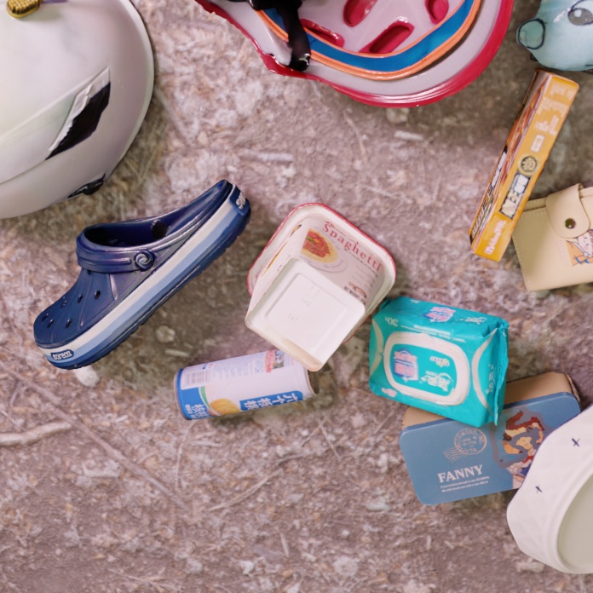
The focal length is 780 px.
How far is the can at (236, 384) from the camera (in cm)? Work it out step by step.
Edge pixels: (176, 397), (308, 372)
True size ~ 13.1 cm
Apparent size = sqrt((308 - 176)**2 + (397 - 372)**2) = 134 px
Depth = focal length * true size / apparent size = 780 * 13.1 / 134 = 76.3 cm
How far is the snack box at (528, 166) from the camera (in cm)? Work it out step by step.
Edge pixels: (560, 75), (478, 255)
True size ~ 16.4 cm
Apparent size = sqrt((560 - 478)**2 + (255 - 75)**2) = 198 px
Depth = focal length * true size / apparent size = 780 * 16.4 / 198 = 64.6 cm
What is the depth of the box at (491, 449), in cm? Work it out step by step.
Edge pixels: (402, 456), (580, 411)
True size ~ 17.5 cm
Apparent size = sqrt((580 - 402)**2 + (456 - 411)**2) = 184 px
Depth = focal length * true size / apparent size = 780 * 17.5 / 184 = 74.2 cm
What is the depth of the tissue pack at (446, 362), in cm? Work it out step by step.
Edge pixels: (368, 348), (505, 377)
True size ~ 12.6 cm
Apparent size = sqrt((505 - 368)**2 + (377 - 348)**2) = 140 px
Depth = focal length * true size / apparent size = 780 * 12.6 / 140 = 70.2 cm
